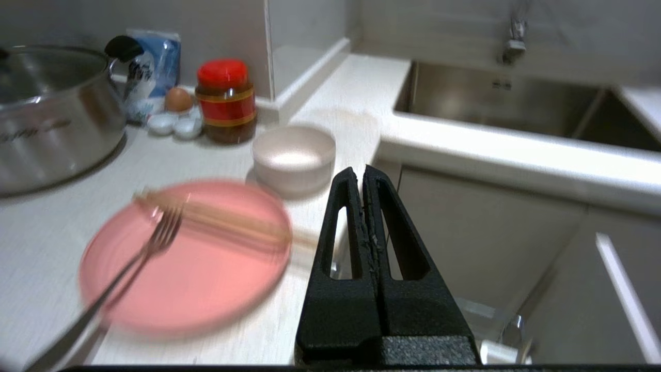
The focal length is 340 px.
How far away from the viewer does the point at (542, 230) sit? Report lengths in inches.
23.4in

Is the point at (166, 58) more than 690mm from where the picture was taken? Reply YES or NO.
NO

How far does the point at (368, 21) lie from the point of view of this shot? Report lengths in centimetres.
108.5cm

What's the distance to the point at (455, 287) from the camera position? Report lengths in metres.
0.749m

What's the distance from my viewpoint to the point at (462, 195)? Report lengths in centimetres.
60.3cm

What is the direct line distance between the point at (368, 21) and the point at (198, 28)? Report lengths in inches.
28.7in

